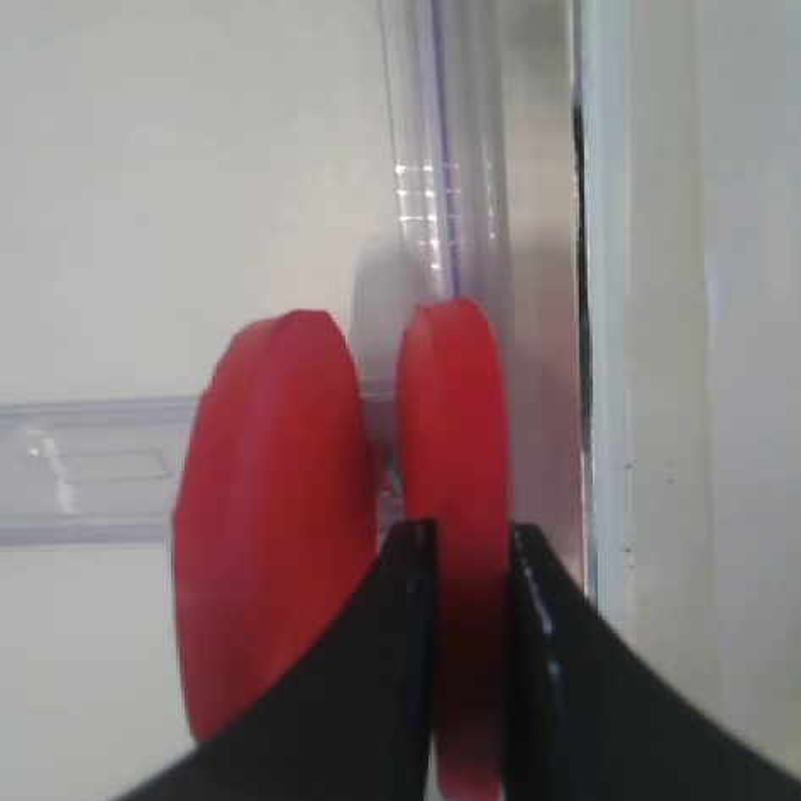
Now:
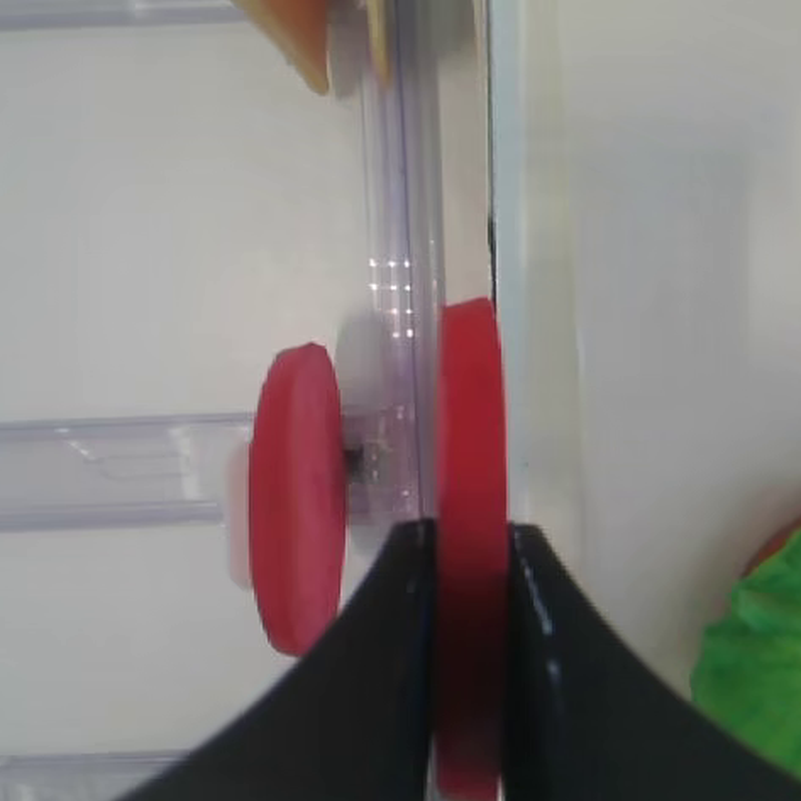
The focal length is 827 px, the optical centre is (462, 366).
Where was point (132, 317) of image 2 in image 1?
[70, 264]
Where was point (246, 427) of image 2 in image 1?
hidden
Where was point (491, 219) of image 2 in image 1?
[578, 109]
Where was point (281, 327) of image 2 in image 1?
[274, 275]
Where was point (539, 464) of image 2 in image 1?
[647, 467]
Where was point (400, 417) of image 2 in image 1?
hidden
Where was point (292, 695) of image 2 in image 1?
on the gripper
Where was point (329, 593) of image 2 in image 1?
hidden
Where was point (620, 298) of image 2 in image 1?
[778, 222]
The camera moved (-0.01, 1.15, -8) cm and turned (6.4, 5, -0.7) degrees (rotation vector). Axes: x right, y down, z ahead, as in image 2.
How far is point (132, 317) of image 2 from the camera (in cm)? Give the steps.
In image 1: (70, 264)
Lens distortion: small
Corrected for the turn = (70, 264) rotated by (-6.4, -5, 0.7) degrees = (-18, 349)
Disparity in x = -18 - 132 = -150 px
Pixels from centre = -18 - 462 = -480 px
Depth = (focal length * move right - pixels from centre * move ahead) / disparity = (827 * (-0.01) - (-480) * (-8)) / (-150) = (-8.27 - 3840) / (-150) = -3848.27 / (-150) = 25.7 cm
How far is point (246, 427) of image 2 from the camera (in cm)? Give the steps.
In image 1: hidden, so can't triangulate
Estimated depth ≈ 26.0 cm
